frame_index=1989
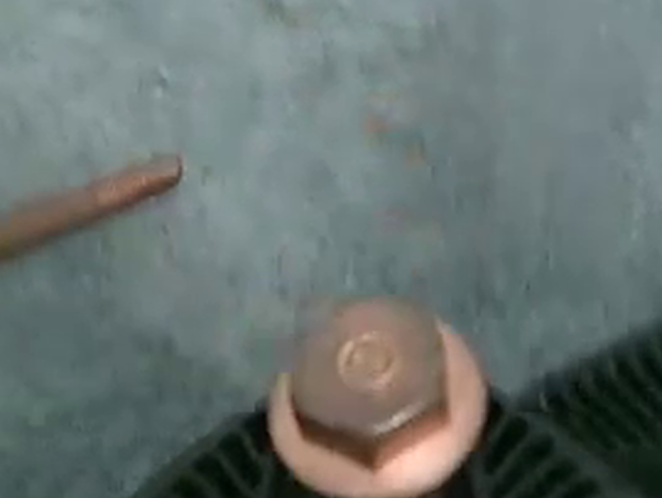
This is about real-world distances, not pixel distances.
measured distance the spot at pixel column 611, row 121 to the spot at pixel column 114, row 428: 20.2cm
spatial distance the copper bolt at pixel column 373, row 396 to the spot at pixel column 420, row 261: 21.9cm
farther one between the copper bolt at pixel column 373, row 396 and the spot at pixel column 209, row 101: the spot at pixel column 209, row 101
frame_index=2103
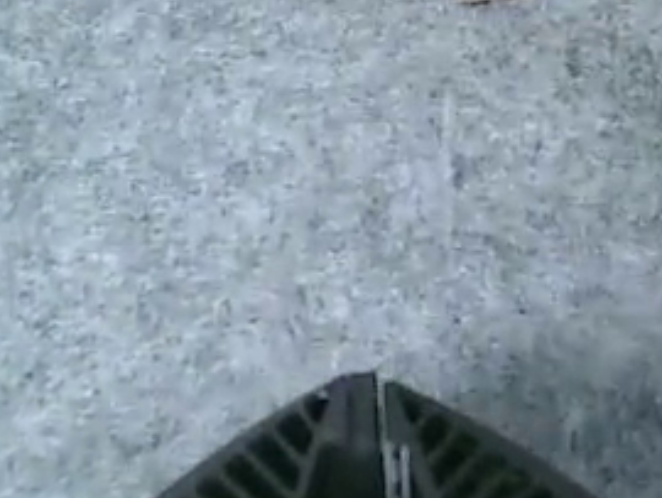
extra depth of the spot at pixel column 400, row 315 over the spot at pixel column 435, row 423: 6.3cm
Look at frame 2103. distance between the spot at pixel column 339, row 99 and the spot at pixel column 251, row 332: 4.6cm
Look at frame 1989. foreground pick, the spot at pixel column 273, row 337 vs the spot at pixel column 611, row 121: the spot at pixel column 273, row 337
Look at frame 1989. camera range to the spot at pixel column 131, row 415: 27.0cm
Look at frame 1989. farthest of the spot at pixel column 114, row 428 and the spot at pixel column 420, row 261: the spot at pixel column 420, row 261
